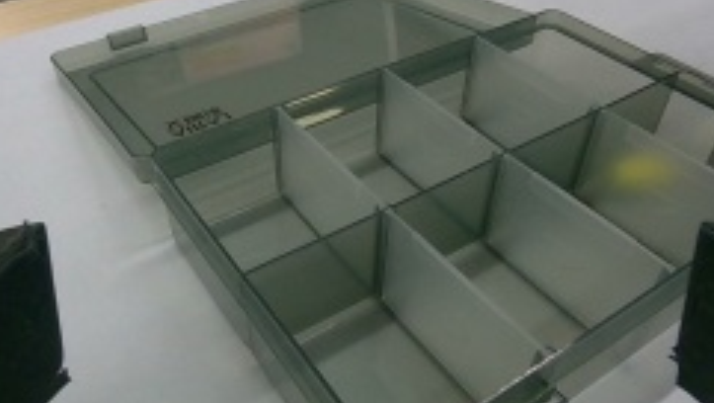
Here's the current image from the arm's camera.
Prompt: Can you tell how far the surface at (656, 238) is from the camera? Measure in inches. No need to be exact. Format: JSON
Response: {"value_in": 9}

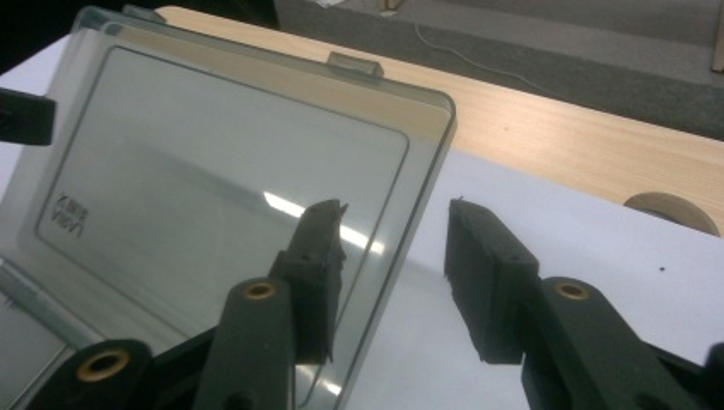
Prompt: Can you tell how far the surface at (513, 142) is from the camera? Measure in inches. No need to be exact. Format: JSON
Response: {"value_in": 10}

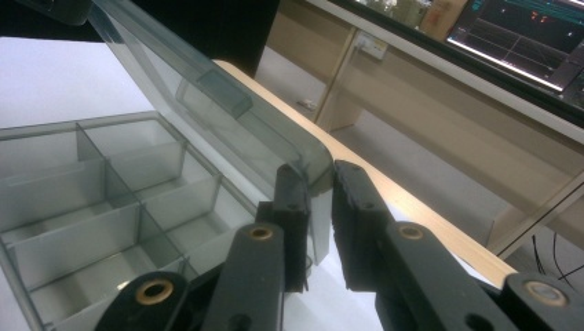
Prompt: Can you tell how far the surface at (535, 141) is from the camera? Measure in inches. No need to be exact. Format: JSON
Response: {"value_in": 50}

